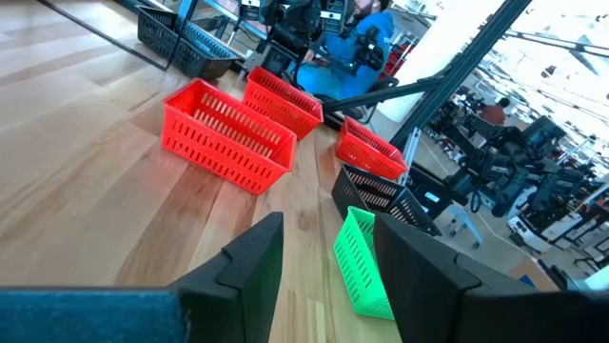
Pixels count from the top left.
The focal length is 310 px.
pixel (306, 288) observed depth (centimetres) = 30.5
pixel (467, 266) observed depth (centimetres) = 6.8
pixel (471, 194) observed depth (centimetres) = 85.4
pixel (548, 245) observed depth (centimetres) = 287.2
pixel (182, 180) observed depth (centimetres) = 32.6
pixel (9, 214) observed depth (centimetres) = 20.8
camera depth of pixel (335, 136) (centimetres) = 72.6
